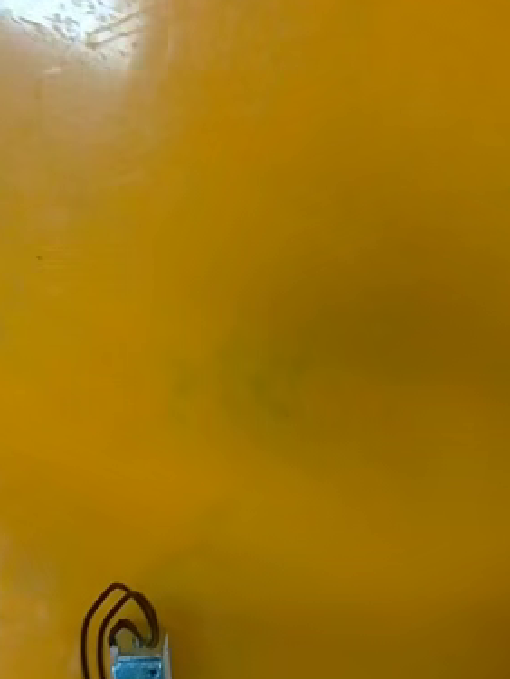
the spot at (143,336) distance from lens (mm): 131
camera range to the spot at (460,24) (mm): 124
range to the spot at (60,284) (mm): 128
the spot at (102,271) camera range (mm): 128
Euclidean the spot at (102,271)–the spot at (60,284) (mm): 8
measured depth of the spot at (507,363) (mm): 138
